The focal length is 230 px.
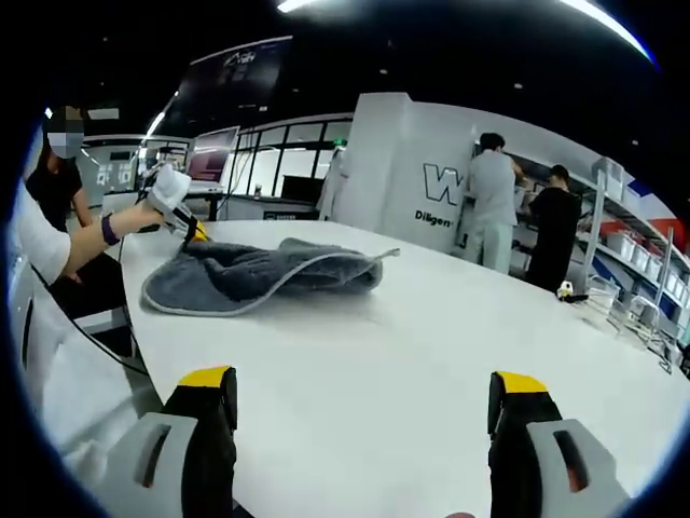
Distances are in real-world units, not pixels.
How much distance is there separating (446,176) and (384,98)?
138.3cm

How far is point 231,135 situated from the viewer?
634 mm

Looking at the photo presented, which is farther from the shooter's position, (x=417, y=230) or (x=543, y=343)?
(x=417, y=230)

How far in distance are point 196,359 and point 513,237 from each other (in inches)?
114.19

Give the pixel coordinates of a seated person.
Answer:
(54, 192)

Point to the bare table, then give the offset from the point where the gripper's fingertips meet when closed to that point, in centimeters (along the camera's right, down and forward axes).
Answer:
[410, 345], offset (5.3, 3.9, 13.8)

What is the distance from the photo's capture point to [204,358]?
161 millimetres

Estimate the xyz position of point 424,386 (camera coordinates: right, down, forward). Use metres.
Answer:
(0.065, 0.115, 0.196)

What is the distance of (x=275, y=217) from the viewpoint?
2399 mm

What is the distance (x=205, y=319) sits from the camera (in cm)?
21.4

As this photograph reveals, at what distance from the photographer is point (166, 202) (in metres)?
0.288

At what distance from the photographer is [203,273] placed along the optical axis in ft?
0.951

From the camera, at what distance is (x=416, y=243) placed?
280.8 cm

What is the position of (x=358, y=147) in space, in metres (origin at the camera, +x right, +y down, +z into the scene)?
(0.009, -1.630, 2.739)

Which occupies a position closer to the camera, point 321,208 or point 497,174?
point 497,174

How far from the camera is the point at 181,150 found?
4.279 meters

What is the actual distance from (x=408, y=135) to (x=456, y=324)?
2.955 meters

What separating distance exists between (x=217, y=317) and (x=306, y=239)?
21.20 inches
